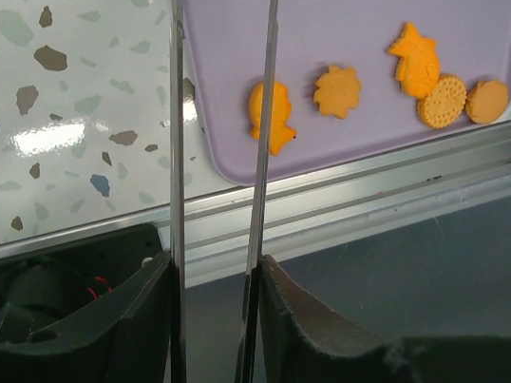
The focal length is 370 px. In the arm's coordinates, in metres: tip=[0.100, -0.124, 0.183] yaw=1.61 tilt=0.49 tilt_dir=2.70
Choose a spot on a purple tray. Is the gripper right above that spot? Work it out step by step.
Purple tray: pixel (342, 14)
Where the gripper would land: (172, 146)
Error right in the picture ≈ 0.140 m
Error up in the picture ≈ 0.100 m
Picture right, in the arm's axes = (cos(yaw), sin(yaw)) = (cos(1.61), sin(1.61)) = (-0.039, 0.999)
Picture up, in the arm's axes = (-sin(yaw), cos(yaw)) = (-0.999, -0.039)
Move = error right * picture right + error up * picture up = 0.140 * (-0.039, 0.999) + 0.100 * (-0.999, -0.039) = (-0.105, 0.136) m
Goal = tip + move = (0.100, -0.124) + (-0.105, 0.136) = (-0.005, 0.012) m
Distance to move = sqrt((-0.105)^2 + 0.136^2) = 0.172 m
Lined up (within 0.02 m)? 0.172 >= 0.02, so no
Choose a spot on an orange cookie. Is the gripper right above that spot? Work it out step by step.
Orange cookie: pixel (442, 106)
Where the gripper would land: (172, 146)
Error right in the picture ≈ 0.249 m
Error up in the picture ≈ 0.025 m
Picture right, in the arm's axes = (cos(yaw), sin(yaw)) = (cos(1.61), sin(1.61)) = (-0.039, 0.999)
Picture up, in the arm's axes = (-sin(yaw), cos(yaw)) = (-0.999, -0.039)
Move = error right * picture right + error up * picture up = 0.249 * (-0.039, 0.999) + 0.025 * (-0.999, -0.039) = (-0.035, 0.248) m
Goal = tip + move = (0.100, -0.124) + (-0.035, 0.248) = (0.065, 0.124) m
Distance to move = sqrt((-0.035)^2 + 0.248^2) = 0.250 m
Lined up (within 0.02 m)? 0.250 >= 0.02, so no
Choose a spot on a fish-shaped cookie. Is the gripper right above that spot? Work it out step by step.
Fish-shaped cookie: pixel (418, 68)
Where the gripper would land: (172, 146)
Error right in the picture ≈ 0.210 m
Error up in the picture ≈ 0.060 m
Picture right, in the arm's axes = (cos(yaw), sin(yaw)) = (cos(1.61), sin(1.61)) = (-0.039, 0.999)
Picture up, in the arm's axes = (-sin(yaw), cos(yaw)) = (-0.999, -0.039)
Move = error right * picture right + error up * picture up = 0.210 * (-0.039, 0.999) + 0.060 * (-0.999, -0.039) = (-0.068, 0.207) m
Goal = tip + move = (0.100, -0.124) + (-0.068, 0.207) = (0.032, 0.083) m
Distance to move = sqrt((-0.068)^2 + 0.207^2) = 0.218 m
Lined up (within 0.02 m)? 0.218 >= 0.02, so no
